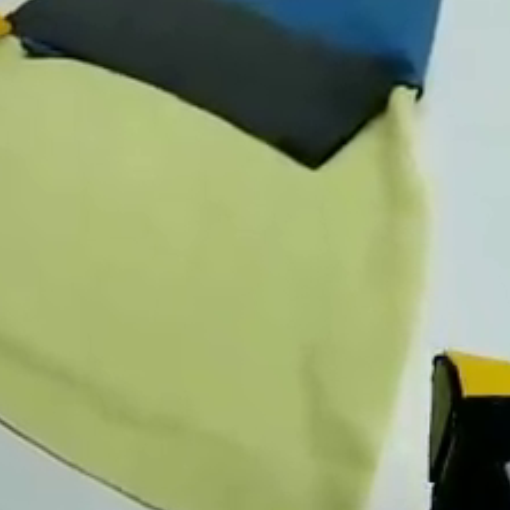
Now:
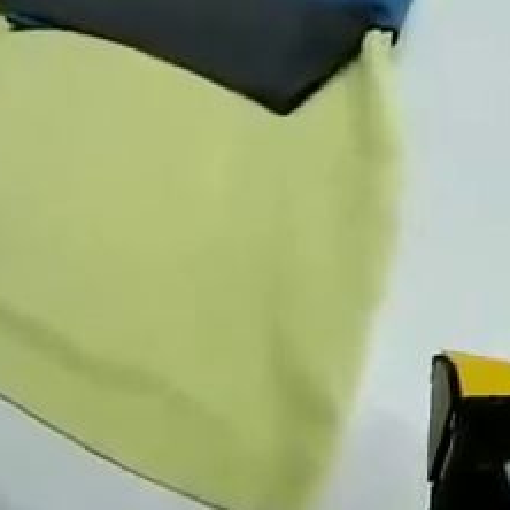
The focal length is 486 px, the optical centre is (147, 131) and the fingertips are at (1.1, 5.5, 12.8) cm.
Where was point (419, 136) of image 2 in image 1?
[441, 193]
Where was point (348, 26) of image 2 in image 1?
[374, 80]
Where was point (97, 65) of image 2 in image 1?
[116, 101]
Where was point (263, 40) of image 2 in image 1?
[288, 88]
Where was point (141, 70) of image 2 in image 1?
[162, 109]
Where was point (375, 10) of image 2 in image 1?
[400, 65]
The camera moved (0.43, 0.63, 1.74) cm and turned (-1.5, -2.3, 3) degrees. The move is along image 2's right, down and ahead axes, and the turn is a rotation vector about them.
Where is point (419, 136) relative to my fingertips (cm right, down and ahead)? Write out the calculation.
Match in image 1: (441, 193)
Lens distortion: too large to triangulate
Depth by eye ≈ 20.0 cm
Right of the camera ≈ 12.6 cm
Down from the camera ≈ 0.2 cm
Offset = (right, down, depth) − fingertips = (12.6, 0.2, 20.0) − (1.1, 5.5, 12.8) = (11.5, -5.3, 7.2) cm
Would closing now pinch that exact spot? no
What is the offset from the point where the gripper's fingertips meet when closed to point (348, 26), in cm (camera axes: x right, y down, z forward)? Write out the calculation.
Match in image 1: (374, 80)
Lens distortion: too large to triangulate
Depth by eye ≈ 25.9 cm
Right of the camera ≈ 11.5 cm
Down from the camera ≈ -6.1 cm
Offset = (right, down, depth) − fingertips = (11.5, -6.1, 25.9) − (1.1, 5.5, 12.8) = (10.4, -11.6, 13.1) cm
Would closing now pinch that exact spot? no
